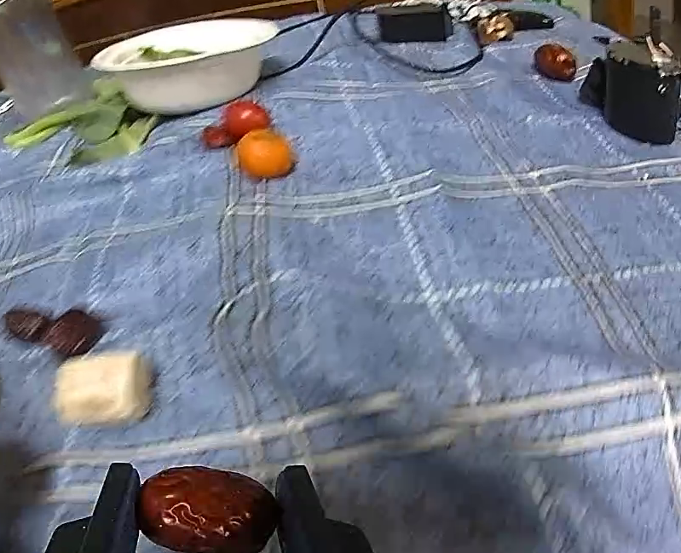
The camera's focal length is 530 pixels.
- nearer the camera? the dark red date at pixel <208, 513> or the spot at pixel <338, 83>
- The dark red date at pixel <208, 513>
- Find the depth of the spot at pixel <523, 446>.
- 15.0 centimeters
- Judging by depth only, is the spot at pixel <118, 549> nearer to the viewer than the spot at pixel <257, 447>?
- Yes
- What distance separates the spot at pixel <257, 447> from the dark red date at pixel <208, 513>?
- 6.0 centimeters
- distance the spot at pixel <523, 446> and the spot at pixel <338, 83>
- 32.9 centimeters
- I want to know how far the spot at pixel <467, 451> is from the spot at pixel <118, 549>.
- 10.4 centimeters
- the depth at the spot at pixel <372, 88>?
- 38.8 centimeters
